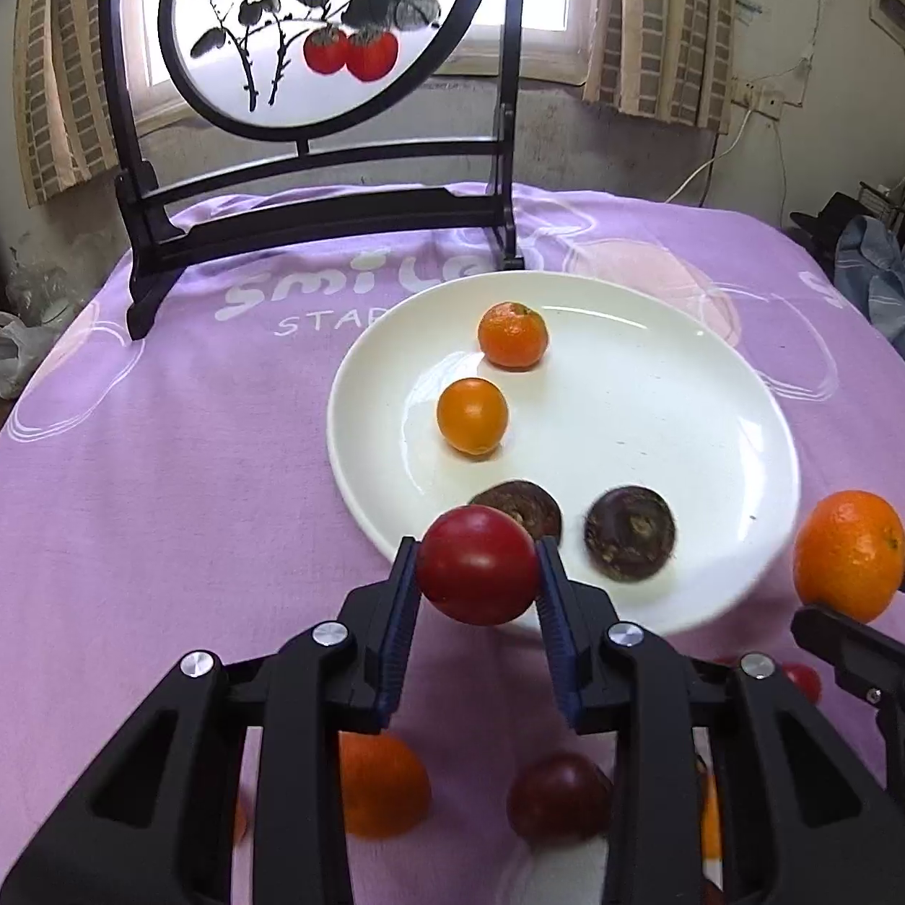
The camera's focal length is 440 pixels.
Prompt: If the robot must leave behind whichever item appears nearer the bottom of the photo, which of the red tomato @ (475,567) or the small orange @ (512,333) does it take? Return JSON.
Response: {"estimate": "the small orange"}

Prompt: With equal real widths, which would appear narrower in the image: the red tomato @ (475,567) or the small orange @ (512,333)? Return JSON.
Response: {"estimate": "the small orange"}

